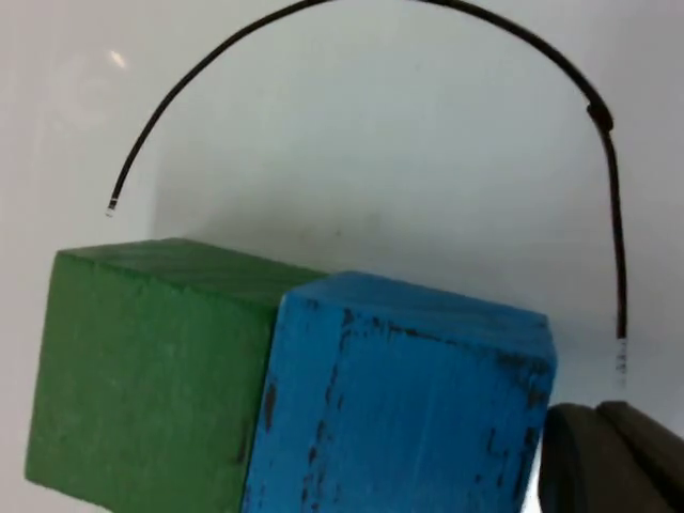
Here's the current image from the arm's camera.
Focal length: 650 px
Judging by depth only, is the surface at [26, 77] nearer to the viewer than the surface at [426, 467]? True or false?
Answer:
False.
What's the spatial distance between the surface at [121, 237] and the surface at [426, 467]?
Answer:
Around 11.7 cm.
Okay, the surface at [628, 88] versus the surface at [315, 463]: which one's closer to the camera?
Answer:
The surface at [315, 463].
